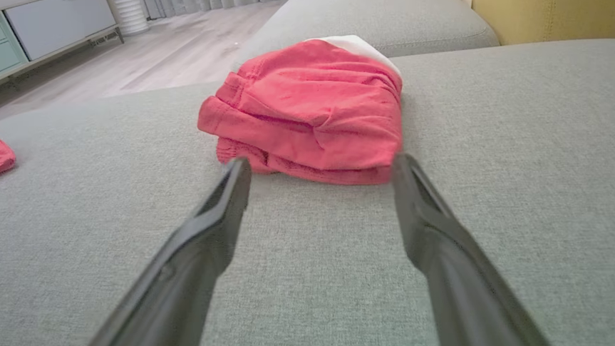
Input: Could you tell me the width of the red garment located at column 301, row 113? Use inches.
Output: 5.5 inches
Input: What's the distance from my viewpoint to the red garment located at column 301, row 113? Use inches.
Output: 9.4 inches
